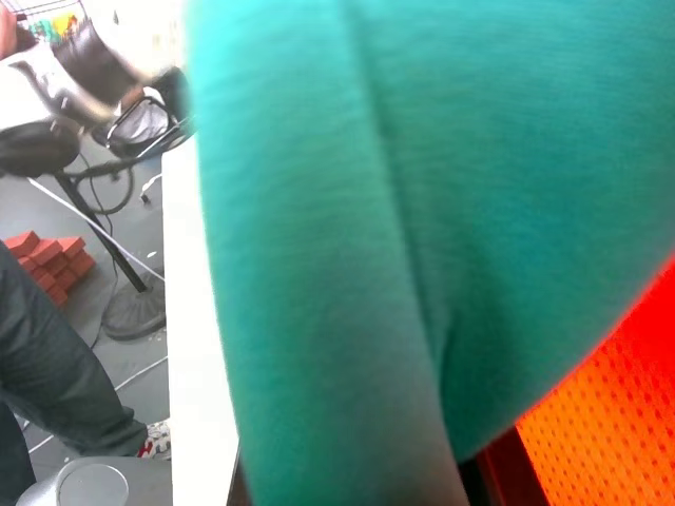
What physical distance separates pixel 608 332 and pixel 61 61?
13.24 inches

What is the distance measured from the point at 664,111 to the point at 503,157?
2.6 centimetres

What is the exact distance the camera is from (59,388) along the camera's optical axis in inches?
32.01

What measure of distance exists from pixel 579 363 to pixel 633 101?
4.3 centimetres

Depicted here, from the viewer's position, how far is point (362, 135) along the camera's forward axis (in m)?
0.056

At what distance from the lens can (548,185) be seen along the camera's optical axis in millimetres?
61

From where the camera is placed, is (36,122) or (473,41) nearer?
(473,41)

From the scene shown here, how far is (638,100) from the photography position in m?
0.061

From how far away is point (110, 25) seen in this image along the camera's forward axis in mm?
268

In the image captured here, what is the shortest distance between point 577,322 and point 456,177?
0.032 m

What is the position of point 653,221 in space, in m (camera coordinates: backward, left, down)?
(-0.064, -0.050, -0.005)

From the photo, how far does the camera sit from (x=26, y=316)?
2.385 ft

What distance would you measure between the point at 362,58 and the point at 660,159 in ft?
0.155

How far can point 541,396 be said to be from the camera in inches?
2.85

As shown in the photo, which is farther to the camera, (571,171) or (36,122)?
(36,122)

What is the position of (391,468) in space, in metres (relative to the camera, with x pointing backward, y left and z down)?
(-0.060, -0.009, 0.032)

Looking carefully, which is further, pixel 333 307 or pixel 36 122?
pixel 36 122

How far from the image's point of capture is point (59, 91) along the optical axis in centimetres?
28.1

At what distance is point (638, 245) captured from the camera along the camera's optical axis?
0.066m

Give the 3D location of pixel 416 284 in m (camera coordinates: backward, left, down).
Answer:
(-0.060, -0.012, 0.005)
